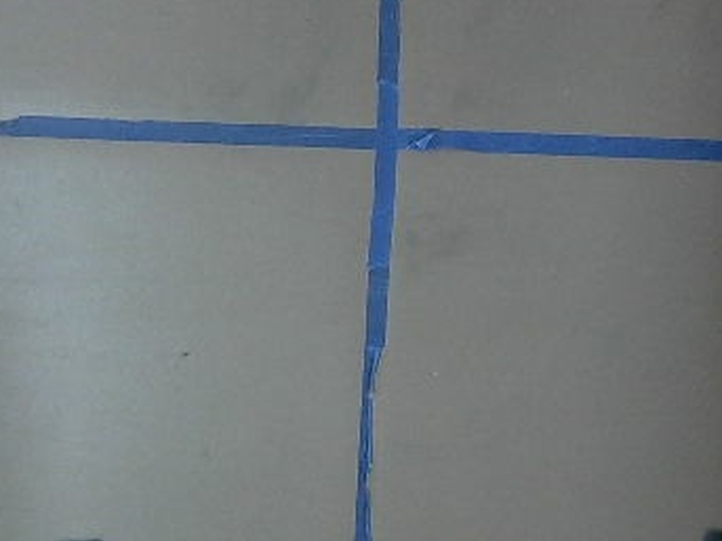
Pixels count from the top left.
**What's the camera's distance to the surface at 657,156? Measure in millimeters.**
460

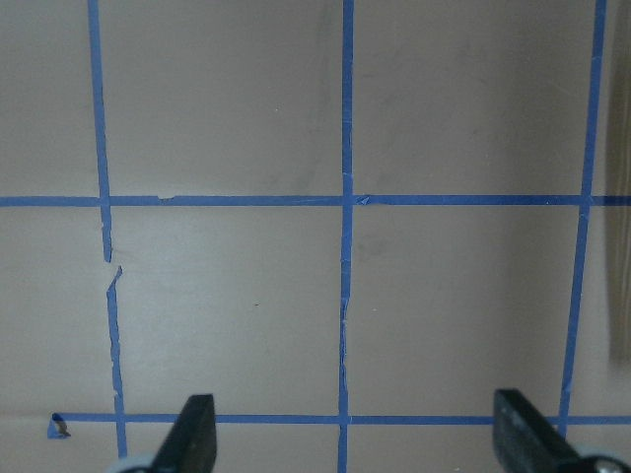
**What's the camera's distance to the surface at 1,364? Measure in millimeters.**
487

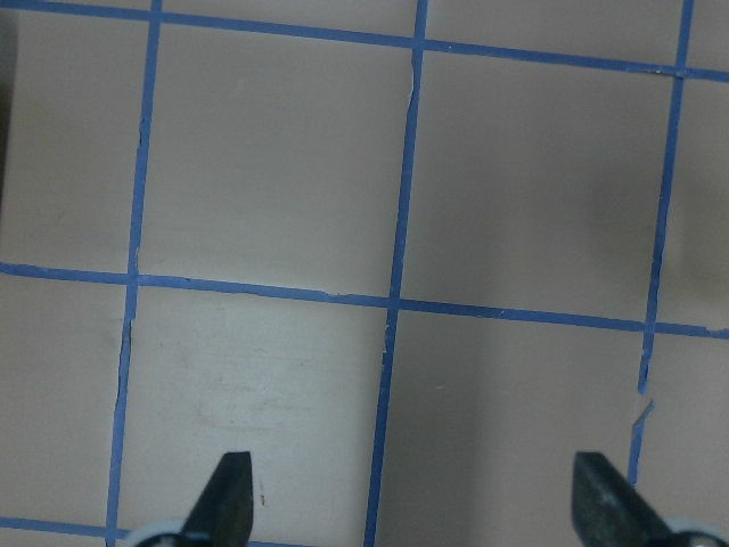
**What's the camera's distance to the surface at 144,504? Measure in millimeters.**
497

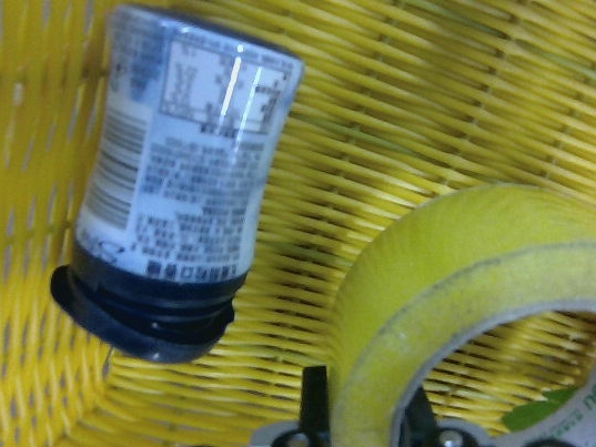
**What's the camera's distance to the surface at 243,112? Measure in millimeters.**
131

